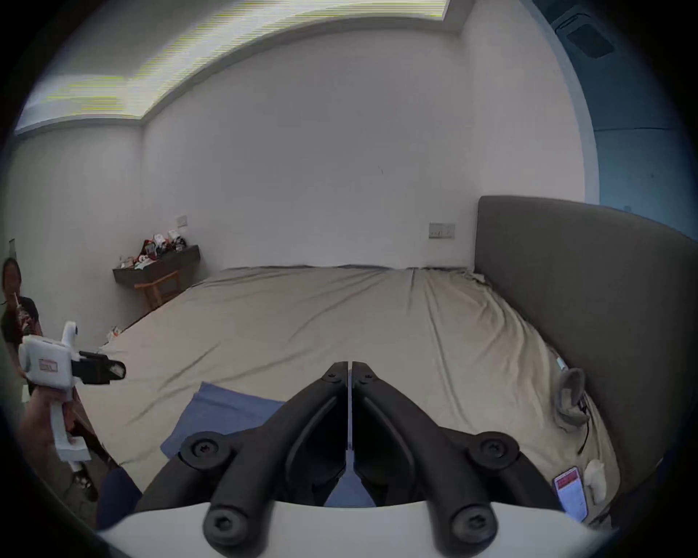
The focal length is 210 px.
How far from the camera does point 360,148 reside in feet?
3.672

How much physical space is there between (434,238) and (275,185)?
1.132m

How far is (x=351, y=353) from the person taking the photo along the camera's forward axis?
2.029 feet

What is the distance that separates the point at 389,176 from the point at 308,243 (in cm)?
70.0

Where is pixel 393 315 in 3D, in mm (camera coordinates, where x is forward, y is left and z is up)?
(807, -179, -145)

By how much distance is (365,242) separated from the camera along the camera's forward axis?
1346mm

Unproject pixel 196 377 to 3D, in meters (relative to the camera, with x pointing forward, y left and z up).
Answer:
(0.488, 0.478, -0.308)

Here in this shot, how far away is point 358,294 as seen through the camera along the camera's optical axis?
1.014 metres

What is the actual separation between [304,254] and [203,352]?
975 millimetres

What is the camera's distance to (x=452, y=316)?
29.94 inches

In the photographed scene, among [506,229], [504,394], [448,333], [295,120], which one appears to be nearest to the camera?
[504,394]

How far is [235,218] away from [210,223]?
28.3 cm

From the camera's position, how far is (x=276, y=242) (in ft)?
4.706

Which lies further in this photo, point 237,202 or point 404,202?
point 237,202

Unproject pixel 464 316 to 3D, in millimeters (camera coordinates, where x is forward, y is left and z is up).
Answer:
(749, -472, -152)

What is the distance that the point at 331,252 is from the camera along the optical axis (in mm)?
1407

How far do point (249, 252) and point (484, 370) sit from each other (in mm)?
1624

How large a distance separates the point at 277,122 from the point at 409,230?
3.872 ft

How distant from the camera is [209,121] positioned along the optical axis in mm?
1116

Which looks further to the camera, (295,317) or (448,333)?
(295,317)

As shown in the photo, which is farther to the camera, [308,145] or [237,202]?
[237,202]

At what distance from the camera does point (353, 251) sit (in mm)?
1383

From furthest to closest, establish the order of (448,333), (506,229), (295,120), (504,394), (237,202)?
(237,202), (295,120), (506,229), (448,333), (504,394)
